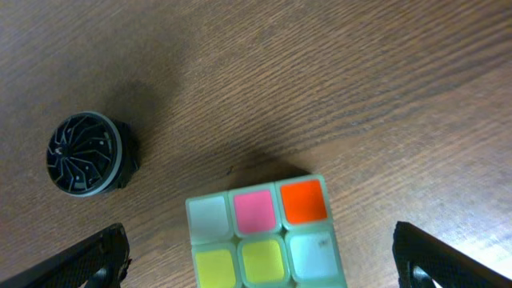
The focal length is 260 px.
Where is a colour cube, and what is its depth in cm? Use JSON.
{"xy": [264, 236], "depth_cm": 9.8}
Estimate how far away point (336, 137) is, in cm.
15.0
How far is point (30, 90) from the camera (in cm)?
20.0
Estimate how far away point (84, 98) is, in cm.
18.9
